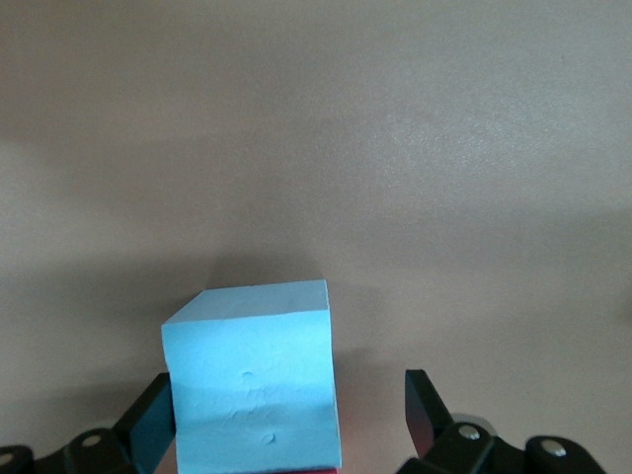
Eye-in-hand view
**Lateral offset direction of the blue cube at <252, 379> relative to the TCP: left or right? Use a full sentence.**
The side of the gripper that the blue cube at <252, 379> is on is the left.

